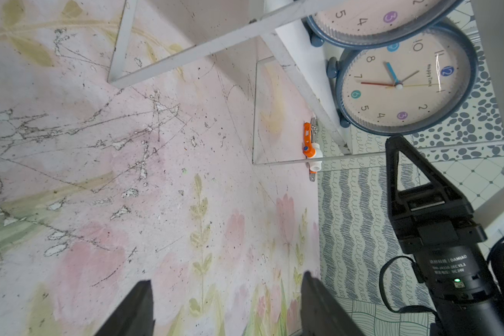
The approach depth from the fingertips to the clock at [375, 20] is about 18 cm.
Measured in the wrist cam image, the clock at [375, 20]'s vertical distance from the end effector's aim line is 8 cm up.
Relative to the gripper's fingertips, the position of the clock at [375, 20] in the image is higher.
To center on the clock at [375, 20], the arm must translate right.
